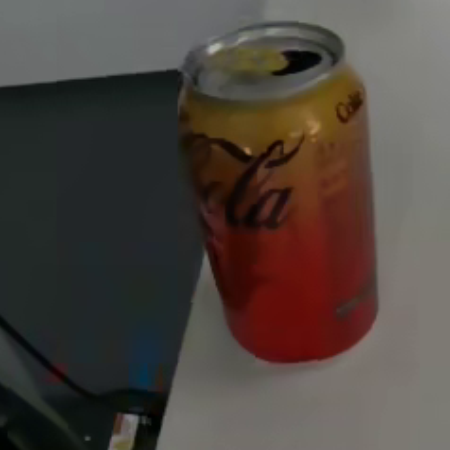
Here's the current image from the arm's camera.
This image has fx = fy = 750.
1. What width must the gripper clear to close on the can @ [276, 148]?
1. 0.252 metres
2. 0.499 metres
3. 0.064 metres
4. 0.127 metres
3
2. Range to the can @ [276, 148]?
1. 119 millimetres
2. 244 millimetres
2
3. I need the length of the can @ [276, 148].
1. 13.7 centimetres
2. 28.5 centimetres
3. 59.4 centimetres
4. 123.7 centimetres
1
